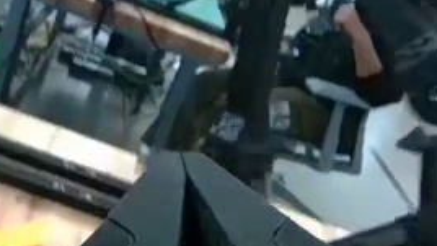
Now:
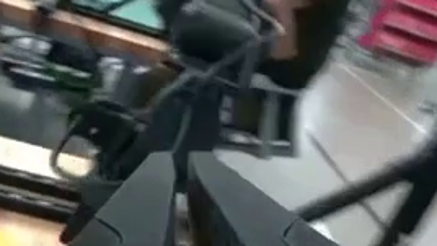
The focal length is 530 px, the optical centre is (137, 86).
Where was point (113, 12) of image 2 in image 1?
[177, 8]
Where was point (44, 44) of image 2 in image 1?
[105, 37]
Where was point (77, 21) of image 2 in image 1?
[140, 15]
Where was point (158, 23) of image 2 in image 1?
[223, 22]
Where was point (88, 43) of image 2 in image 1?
[150, 38]
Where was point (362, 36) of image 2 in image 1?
out of view
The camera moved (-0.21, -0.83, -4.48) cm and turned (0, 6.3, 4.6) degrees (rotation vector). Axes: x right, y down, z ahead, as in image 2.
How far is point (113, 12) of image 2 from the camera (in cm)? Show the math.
Same point in image 1: (177, 8)
Lens distortion: small
Corrected for the turn = (177, 8) rotated by (0, -6.3, -4.6) degrees = (112, 8)
Shift in y = 8 − 12 = -4 px, too small to triangulate
Estimated depth ≈ 181.7 cm
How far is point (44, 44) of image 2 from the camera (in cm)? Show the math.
Same point in image 1: (105, 37)
Lens distortion: small
Corrected for the turn = (105, 37) rotated by (0, -6.3, -4.6) degrees = (42, 41)
Shift in y = 41 − 44 = -3 px, too small to triangulate
Estimated depth ≈ 315.4 cm
